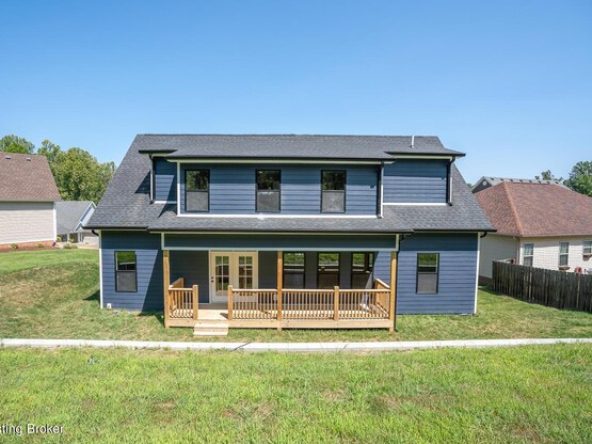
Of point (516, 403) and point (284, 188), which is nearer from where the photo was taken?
point (516, 403)

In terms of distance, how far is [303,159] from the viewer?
10611 mm

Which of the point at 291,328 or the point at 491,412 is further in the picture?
the point at 291,328

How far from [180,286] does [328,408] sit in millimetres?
7356

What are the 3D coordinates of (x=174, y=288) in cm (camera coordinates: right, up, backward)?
(-388, -211, -1022)

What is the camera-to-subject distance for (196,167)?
10.8 meters

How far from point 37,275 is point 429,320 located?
16.2 metres

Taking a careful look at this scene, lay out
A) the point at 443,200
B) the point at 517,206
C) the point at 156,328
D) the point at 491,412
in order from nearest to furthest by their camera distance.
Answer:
the point at 491,412 → the point at 156,328 → the point at 443,200 → the point at 517,206

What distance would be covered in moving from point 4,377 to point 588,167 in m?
91.3

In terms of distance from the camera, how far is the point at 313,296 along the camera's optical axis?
1125 cm

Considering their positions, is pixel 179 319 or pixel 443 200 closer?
pixel 179 319

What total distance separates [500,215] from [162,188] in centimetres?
1734

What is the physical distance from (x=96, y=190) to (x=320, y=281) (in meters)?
58.1

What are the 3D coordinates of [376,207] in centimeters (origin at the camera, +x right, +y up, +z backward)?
(268, 49, -1116)

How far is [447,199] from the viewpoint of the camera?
42.2ft

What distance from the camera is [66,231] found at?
101 feet

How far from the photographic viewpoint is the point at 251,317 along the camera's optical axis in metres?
10.2

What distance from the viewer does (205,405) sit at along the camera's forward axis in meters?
5.26

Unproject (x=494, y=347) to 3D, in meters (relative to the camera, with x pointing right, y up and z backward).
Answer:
(5.08, -3.22, -8.65)

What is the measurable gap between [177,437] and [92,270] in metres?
15.1

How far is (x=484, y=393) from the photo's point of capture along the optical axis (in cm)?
590

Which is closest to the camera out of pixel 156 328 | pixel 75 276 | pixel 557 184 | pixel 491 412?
pixel 491 412

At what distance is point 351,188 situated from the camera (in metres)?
11.1
